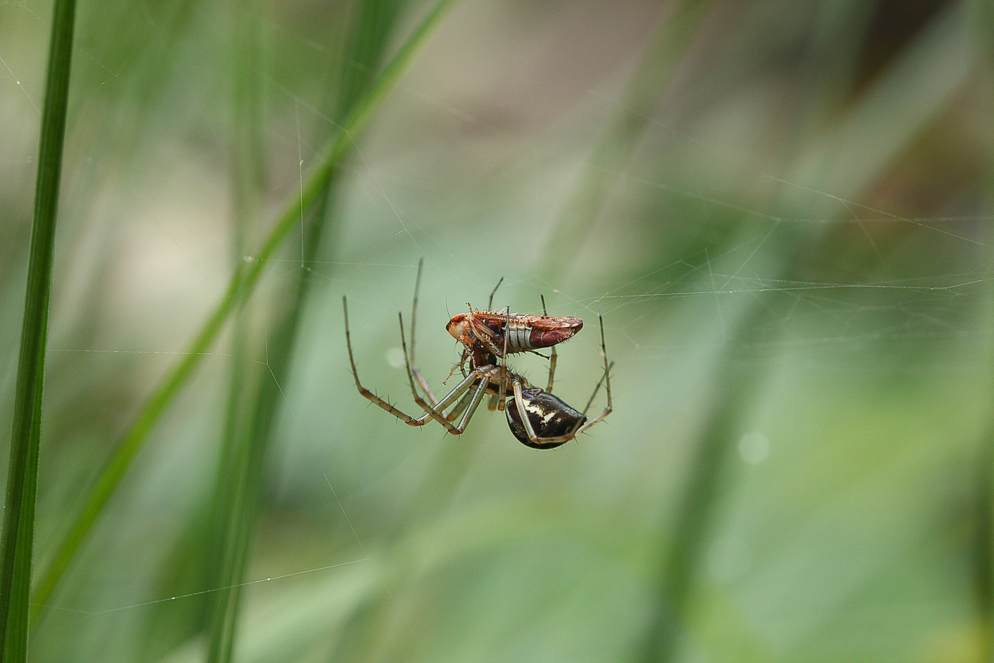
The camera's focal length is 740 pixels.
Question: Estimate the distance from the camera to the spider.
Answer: 4.2 cm

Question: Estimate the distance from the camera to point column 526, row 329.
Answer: 3.7 cm

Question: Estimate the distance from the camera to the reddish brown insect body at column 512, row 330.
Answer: 3.8 cm

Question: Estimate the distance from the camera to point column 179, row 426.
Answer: 5.4 cm

